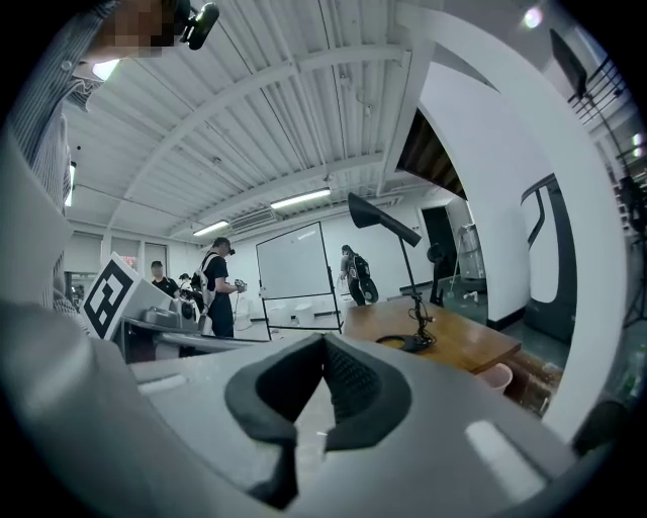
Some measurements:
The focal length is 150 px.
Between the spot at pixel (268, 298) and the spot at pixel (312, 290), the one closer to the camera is the spot at pixel (312, 290).
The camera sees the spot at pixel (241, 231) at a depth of 13.6 ft.
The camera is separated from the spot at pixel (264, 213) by 11.4 ft.
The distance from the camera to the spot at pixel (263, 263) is 7.7 ft.
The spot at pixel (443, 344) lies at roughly 1.4 ft from the camera.
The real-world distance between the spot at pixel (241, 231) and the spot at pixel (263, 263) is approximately 8.2 ft.
